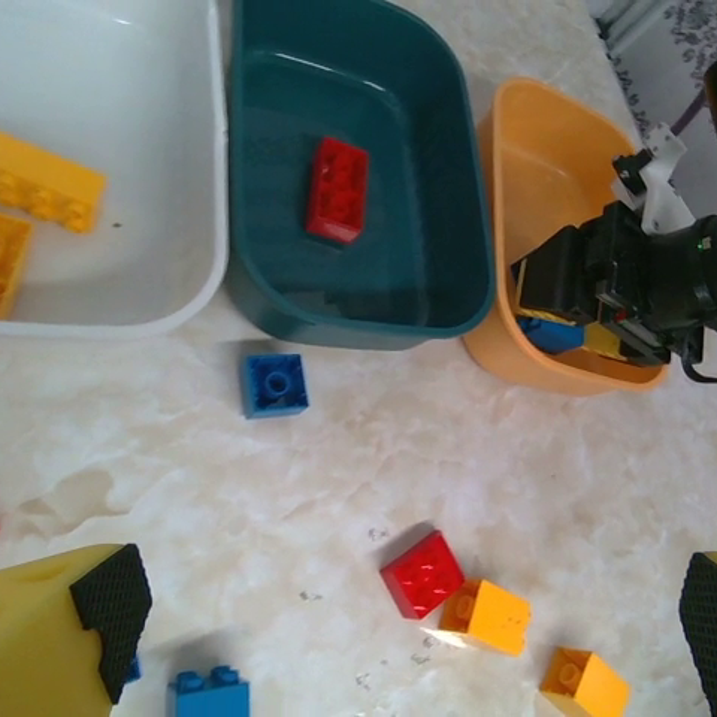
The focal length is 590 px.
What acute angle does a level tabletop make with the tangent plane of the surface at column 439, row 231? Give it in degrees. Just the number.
84
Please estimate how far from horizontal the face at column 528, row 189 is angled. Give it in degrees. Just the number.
2
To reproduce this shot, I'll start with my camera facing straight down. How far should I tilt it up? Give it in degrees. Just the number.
31
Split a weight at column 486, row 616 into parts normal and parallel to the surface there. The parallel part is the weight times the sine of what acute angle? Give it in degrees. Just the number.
2
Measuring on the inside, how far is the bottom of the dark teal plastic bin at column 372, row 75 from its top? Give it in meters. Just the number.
0.07
